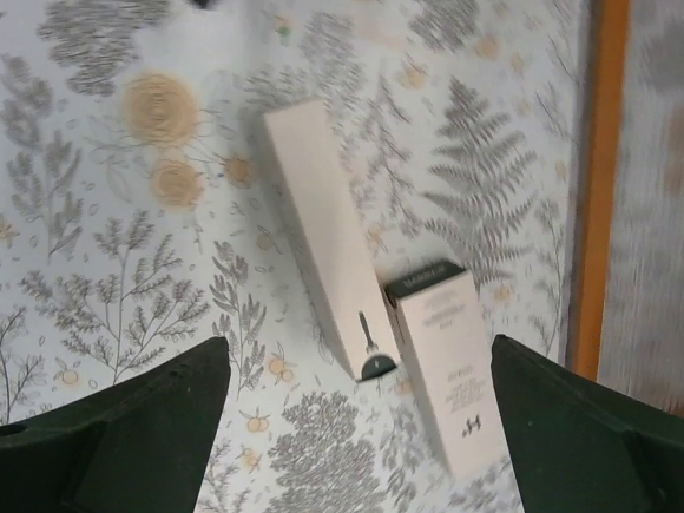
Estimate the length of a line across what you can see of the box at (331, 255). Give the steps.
True span ≈ 16.3 cm
Edges: (288, 108), (368, 378)
Apparent span = √((368 - 288)² + (378 - 108)²) = 282 px
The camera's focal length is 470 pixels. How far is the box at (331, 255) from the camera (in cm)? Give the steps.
Depth = focal length · true span / apparent span = 470 · 16.3 / 282 = 27.2 cm
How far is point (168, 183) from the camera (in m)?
0.28
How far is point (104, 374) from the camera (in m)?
0.29
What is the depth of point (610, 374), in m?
0.44
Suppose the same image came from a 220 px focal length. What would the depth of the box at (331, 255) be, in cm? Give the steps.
Depth = focal length · true span / apparent span = 220 · 16.3 / 282 = 12.7 cm
